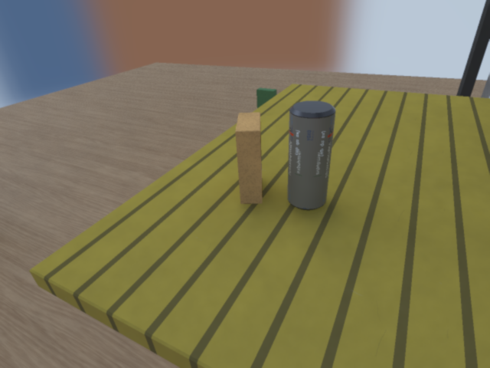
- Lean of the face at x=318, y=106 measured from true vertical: 90 deg
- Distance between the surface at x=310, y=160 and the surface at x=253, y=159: 7.3 cm
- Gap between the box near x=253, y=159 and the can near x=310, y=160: 3.5 cm
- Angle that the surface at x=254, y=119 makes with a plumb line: 90 deg
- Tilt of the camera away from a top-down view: 58 deg
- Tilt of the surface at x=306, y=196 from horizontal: 90 deg
